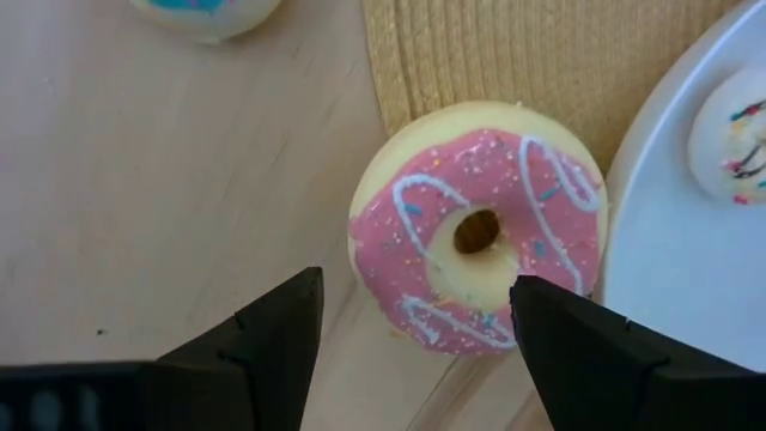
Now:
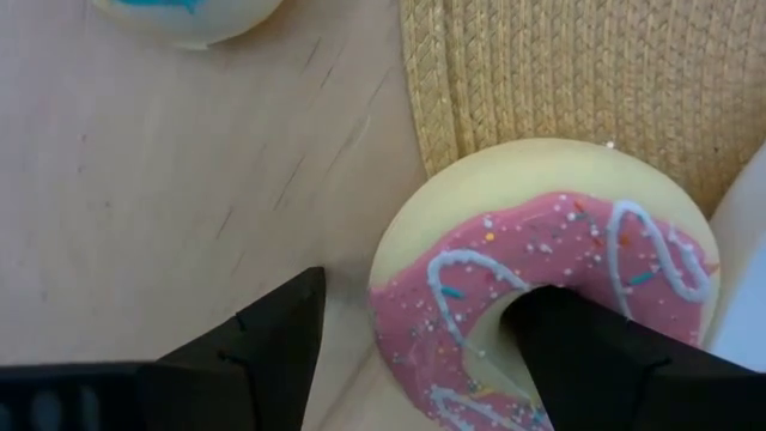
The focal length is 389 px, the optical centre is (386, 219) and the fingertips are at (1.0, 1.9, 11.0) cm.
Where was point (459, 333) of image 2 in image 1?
[421, 245]
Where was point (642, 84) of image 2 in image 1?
[547, 67]
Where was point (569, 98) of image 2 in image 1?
[494, 79]
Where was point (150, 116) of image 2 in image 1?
[172, 97]
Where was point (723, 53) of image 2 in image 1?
[604, 44]
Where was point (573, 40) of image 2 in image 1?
[494, 34]
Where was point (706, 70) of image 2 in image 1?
[594, 56]
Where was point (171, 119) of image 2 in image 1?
[189, 99]
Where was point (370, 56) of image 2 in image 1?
[342, 48]
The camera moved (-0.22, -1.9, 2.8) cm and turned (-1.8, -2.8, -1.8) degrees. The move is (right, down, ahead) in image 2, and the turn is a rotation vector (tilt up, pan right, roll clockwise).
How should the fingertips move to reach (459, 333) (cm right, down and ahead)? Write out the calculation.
Same point in image 1: (421, 245)
Lens distortion: small
With the camera's turn undone = (421, 245) rotated by (1.8, 2.8, 1.8) degrees = (440, 234)
Parallax in y = 234 - 333 = -99 px
Pixels from centre = 234 - 219 = 15 px
Depth = (focal length * move down - pixels from centre * move ahead) / parallax = (389 * (-1.9) - 15 * 2.8) / (-99) = (-739.1 - 42) / (-99) = -781.1 / (-99) = 7.9 cm
Right of the camera = (x - centre x) * depth / focal length = (459 - 386) * 7.9 / 389 = 1.5 cm
Down from the camera = (y - centre y) * depth / focal length = (333 - 219) * 7.9 / 389 = 2.3 cm
From the fingertips = (right, down, depth) - fingertips = (1.5, 2.3, 7.9) - (1.0, 1.9, 11.0) = (0.5, 0.4, -3.1) cm
Between the fingers? maybe
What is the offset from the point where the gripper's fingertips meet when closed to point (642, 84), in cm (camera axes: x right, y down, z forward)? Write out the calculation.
Same point in image 1: (547, 67)
Lens distortion: small
With the camera's turn undone = (547, 67) rotated by (1.8, 2.8, 1.8) degrees = (577, 55)
Parallax in x = 577 - 642 = -65 px
Pixels from centre = 577 - 386 = 191 px
Depth = (focal length * move right - pixels from centre * move ahead) / parallax = (389 * (-0.22) - 191 * 2.8) / (-65) = (-85.58 - 534.8) / (-65) = -620.38 / (-65) = 9.5 cm
Right of the camera = (x - centre x) * depth / focal length = (642 - 386) * 9.5 / 389 = 6.3 cm
Down from the camera = (y - centre y) * depth / focal length = (84 - 219) * 9.5 / 389 = -3.3 cm
From the fingertips = (right, down, depth) - fingertips = (6.3, -3.3, 9.5) - (1.0, 1.9, 11.0) = (5.3, -5.2, -1.5) cm
Between the fingers? no
